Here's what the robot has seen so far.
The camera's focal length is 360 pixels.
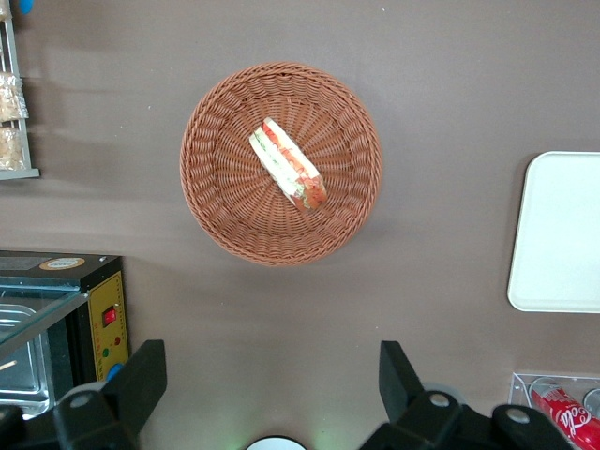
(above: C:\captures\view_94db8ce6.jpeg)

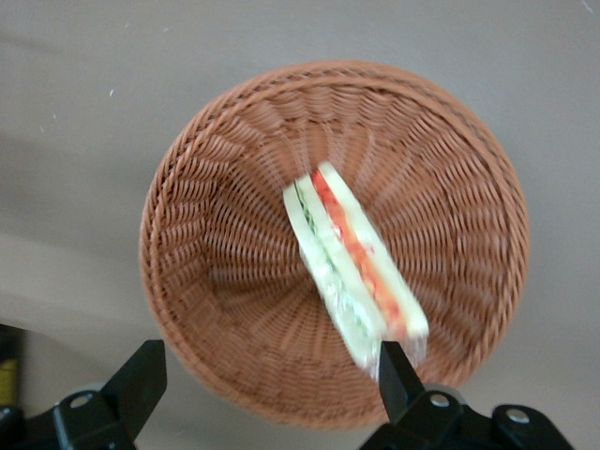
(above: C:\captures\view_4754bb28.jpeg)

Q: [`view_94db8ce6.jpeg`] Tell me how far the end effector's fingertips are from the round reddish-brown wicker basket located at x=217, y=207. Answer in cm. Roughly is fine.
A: 44 cm.
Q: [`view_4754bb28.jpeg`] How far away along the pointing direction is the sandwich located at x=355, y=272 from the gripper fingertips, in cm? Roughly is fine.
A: Approx. 7 cm.
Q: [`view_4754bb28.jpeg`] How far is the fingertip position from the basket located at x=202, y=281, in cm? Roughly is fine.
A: 18 cm from the fingertips.
